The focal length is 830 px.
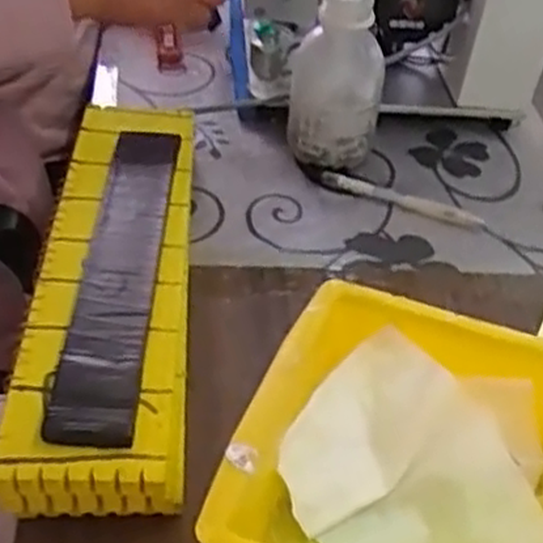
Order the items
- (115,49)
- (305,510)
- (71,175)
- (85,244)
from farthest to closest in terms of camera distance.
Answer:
(115,49) > (71,175) > (85,244) > (305,510)

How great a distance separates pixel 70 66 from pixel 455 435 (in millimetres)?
561

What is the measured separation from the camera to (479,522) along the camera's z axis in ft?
1.289

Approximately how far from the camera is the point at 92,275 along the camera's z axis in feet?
1.576

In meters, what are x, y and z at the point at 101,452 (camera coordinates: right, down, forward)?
(-0.081, 0.086, 0.392)

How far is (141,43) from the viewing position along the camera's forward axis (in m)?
0.839

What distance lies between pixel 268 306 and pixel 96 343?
0.142 m

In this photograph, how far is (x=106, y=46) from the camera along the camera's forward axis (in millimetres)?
855

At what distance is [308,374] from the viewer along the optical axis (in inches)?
16.20

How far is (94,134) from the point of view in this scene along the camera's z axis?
2.059 feet

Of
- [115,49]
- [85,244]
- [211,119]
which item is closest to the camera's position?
[85,244]

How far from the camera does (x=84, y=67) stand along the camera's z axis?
825mm

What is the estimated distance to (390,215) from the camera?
2.074 feet

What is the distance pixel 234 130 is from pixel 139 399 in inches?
13.93

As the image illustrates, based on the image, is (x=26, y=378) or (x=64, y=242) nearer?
(x=26, y=378)

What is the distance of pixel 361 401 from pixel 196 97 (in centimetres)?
44.2

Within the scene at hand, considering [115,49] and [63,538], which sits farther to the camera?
[115,49]

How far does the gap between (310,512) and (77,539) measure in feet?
0.376

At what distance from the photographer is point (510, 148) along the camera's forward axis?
0.745 metres

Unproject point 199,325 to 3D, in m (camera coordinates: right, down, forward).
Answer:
(-0.045, 0.035, 0.527)

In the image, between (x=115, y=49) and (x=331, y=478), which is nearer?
(x=331, y=478)

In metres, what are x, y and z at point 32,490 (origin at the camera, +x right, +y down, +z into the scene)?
(-0.111, 0.102, 0.383)

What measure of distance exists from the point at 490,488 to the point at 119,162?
0.335 m
